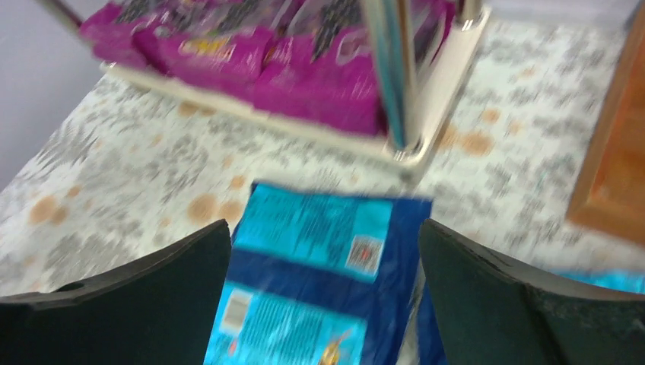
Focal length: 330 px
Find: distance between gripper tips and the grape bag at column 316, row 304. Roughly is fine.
The fingertips are 15 centimeters from the grape bag at column 316, row 304.
